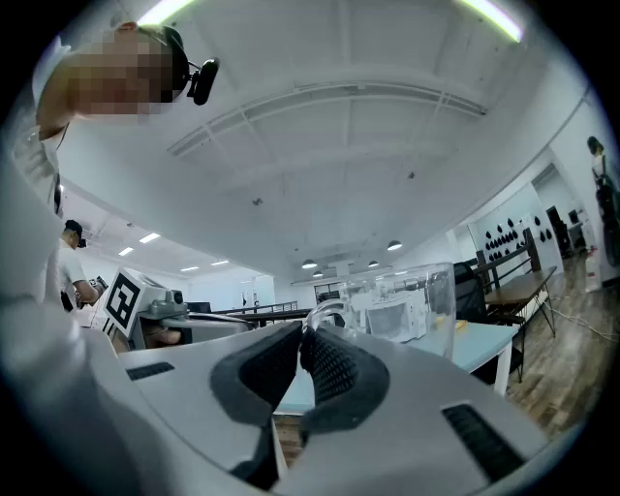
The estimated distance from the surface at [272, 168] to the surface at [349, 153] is 60.3 inches.
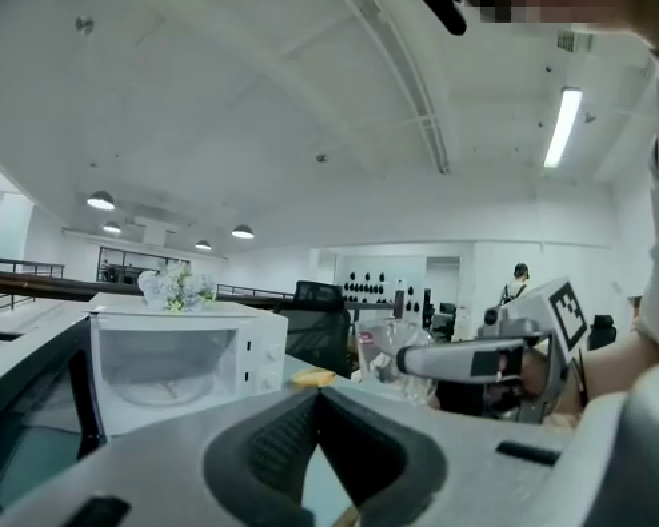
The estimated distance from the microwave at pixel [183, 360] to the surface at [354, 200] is 163.3 inches.
